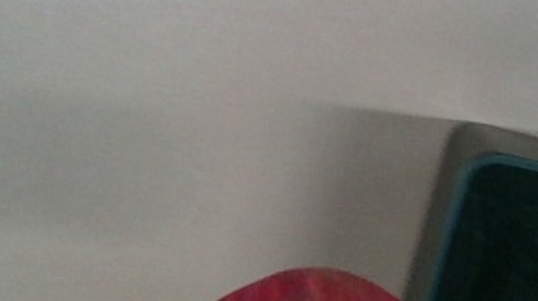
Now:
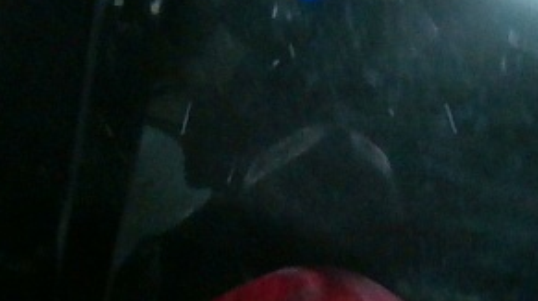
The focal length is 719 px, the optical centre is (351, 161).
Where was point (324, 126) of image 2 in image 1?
out of view
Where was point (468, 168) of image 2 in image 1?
out of view
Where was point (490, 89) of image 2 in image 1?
out of view
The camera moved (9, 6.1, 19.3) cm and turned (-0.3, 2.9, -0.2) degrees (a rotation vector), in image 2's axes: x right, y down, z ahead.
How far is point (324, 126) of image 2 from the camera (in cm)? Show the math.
In image 1: out of view, so can't triangulate
Depth by eye ≈ 20.2 cm
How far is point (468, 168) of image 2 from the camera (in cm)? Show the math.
In image 1: out of view, so can't triangulate
Depth by eye ≈ 20.6 cm
